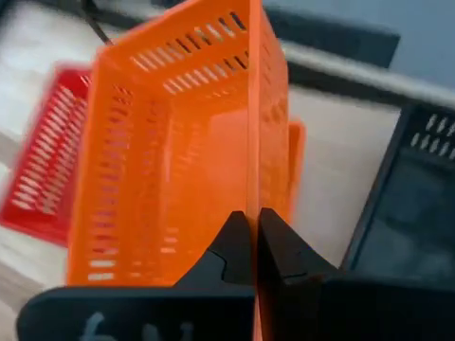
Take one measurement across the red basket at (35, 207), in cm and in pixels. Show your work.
Actual span: about 14.5 cm
Edges: (30, 234), (56, 72)
Span in the image = sqrt((56 - 30)^2 + (234 - 72)^2) = 164 px
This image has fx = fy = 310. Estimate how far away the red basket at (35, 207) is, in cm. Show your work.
Distance = focal length * actual span / span in the image = 310 * 14.5 / 164 = 27.4 cm
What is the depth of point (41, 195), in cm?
28.2
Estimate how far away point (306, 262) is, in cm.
6.8
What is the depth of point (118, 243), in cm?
18.2
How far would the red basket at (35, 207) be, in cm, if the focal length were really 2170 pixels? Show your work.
Distance = focal length * actual span / span in the image = 2170 * 14.5 / 164 = 191.9 cm
